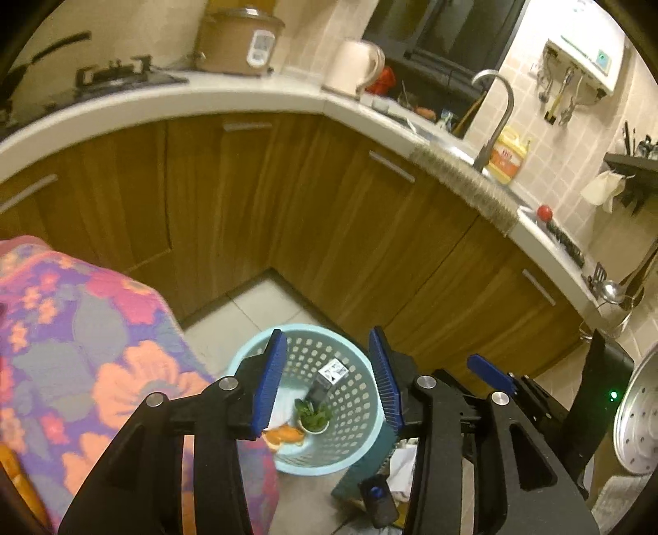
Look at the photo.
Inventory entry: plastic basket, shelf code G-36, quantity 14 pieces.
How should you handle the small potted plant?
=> Gently, by the pot, keeping it upright.
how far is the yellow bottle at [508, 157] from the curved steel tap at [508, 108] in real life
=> 8.1 in
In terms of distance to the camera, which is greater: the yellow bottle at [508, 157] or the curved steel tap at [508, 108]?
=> The yellow bottle
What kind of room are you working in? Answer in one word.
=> Kitchen
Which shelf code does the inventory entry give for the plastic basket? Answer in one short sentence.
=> The shelf code is G-36.
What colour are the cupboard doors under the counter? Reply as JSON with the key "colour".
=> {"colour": "brown"}
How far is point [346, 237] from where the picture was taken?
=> 31.2 in
